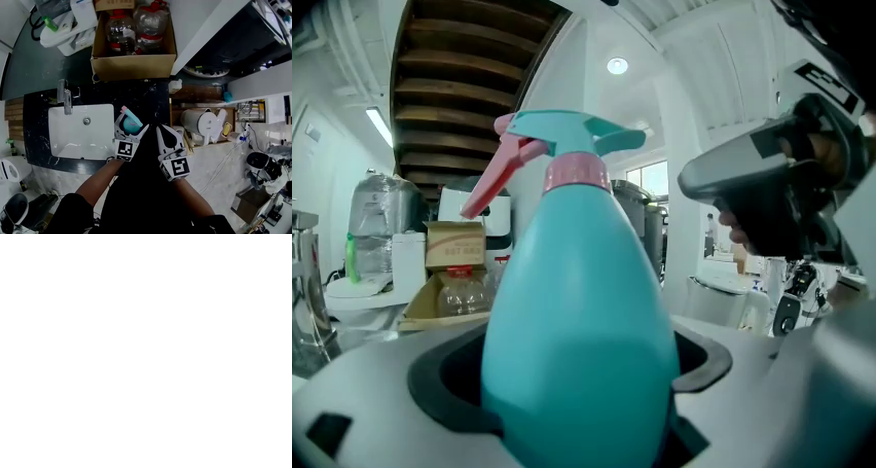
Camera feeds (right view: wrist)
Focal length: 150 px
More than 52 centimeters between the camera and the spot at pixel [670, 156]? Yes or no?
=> Yes.
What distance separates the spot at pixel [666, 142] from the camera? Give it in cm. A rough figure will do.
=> 109 centimeters.
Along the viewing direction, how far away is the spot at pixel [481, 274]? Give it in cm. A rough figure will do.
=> 75 centimeters.
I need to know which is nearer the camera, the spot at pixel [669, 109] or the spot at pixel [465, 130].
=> The spot at pixel [669, 109].
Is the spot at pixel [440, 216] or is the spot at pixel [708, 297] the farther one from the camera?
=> The spot at pixel [440, 216].
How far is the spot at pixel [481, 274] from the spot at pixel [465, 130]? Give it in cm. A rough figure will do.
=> 160 centimeters.
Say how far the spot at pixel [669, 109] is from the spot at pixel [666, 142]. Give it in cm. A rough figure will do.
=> 33 centimeters.
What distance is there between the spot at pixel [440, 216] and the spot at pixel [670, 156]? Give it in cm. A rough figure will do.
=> 171 centimeters.
